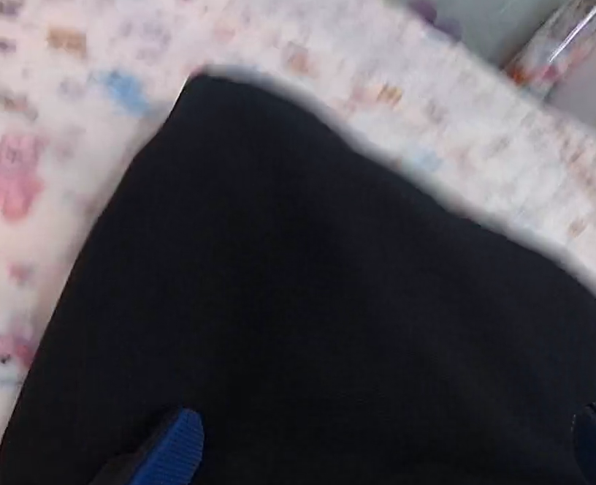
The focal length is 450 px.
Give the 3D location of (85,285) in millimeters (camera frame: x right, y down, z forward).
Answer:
(-63, 11, 122)

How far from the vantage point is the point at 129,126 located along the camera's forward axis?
22.8cm

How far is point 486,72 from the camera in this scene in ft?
3.429

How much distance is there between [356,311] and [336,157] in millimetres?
71

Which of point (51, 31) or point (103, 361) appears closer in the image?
point (103, 361)

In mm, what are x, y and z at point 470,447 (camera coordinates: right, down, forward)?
(56, 69, 132)

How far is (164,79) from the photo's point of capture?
10.96 inches

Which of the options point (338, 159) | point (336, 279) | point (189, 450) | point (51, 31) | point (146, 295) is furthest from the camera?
point (51, 31)

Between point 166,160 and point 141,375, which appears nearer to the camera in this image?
point 141,375

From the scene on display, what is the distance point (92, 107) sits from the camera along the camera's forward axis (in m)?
0.224

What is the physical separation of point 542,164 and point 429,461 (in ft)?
2.513

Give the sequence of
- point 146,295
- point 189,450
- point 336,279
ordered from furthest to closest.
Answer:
point 336,279 > point 146,295 > point 189,450

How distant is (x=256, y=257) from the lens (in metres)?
0.149

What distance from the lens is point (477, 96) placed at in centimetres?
86.6

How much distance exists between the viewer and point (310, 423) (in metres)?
0.129

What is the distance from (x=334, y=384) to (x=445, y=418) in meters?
0.040

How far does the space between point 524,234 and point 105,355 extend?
0.402m

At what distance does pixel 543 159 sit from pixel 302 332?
0.822 m

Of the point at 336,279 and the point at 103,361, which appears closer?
the point at 103,361

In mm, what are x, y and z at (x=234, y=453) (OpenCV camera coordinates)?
(-21, 60, 120)

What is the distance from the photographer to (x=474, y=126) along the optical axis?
2.094ft

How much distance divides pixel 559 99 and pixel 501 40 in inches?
18.21

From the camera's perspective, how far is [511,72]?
1.913 metres
